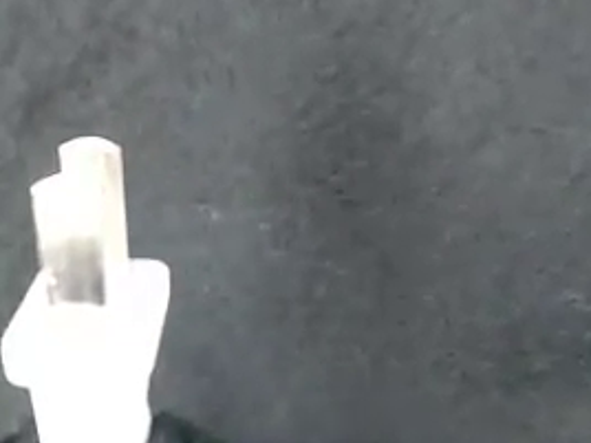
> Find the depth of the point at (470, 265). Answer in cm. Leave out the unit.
17
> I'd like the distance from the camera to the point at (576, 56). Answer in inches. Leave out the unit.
6
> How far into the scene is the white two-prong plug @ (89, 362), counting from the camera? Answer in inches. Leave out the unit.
4
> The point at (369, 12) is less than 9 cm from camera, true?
No
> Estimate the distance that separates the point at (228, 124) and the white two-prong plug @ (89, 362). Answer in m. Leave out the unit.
0.06
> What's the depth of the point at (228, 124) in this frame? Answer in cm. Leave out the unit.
15
